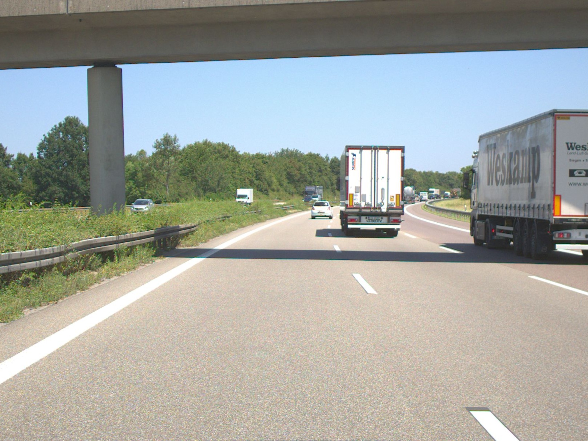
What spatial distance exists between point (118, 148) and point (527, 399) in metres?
27.1

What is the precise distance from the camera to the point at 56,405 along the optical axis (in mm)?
9301

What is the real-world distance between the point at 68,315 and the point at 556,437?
960 centimetres

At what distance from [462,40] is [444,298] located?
15.0 meters

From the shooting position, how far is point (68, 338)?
13.8 metres

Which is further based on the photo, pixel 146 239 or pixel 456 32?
pixel 456 32

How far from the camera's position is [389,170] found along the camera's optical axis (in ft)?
178

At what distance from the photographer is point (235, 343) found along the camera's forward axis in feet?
44.1

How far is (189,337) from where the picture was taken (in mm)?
14032

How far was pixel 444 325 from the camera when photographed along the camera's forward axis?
15675 millimetres

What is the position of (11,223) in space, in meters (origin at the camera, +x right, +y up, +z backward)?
(-4.35, -0.05, -19.39)

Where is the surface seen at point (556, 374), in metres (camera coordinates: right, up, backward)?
(2.33, -1.35, -11.17)

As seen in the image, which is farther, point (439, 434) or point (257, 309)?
point (257, 309)

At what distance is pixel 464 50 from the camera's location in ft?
117

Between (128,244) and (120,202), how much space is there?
8118 millimetres

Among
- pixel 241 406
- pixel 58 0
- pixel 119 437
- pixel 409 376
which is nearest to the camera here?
pixel 119 437

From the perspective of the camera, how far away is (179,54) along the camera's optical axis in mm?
35031

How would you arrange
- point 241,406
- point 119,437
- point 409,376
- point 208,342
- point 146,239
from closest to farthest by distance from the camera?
point 119,437
point 241,406
point 409,376
point 208,342
point 146,239

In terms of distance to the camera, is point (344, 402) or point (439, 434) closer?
point (439, 434)

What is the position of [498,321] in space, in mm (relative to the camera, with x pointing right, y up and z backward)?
(2648, -1306, -16343)

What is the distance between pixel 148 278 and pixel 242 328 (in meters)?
9.75

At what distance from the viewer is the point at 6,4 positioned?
33.3 metres

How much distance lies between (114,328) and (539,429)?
734 cm
